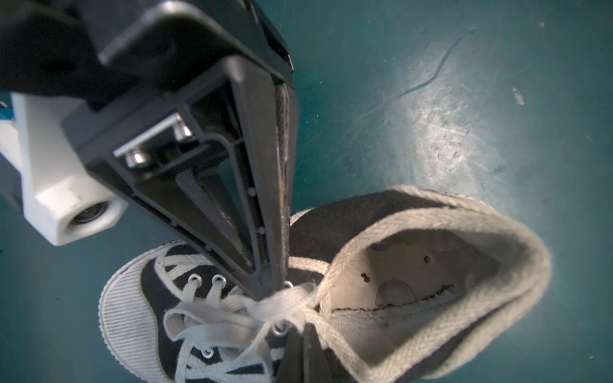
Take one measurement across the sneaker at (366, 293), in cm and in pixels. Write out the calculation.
Physical span ~ 21.7 cm
Opposite edges: (113, 355), (547, 250)
Span in the image = sqrt((547 - 113)**2 + (355 - 250)**2) = 447 px
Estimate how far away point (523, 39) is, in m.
0.134
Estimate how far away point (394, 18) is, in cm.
14.7
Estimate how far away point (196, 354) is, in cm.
12.6
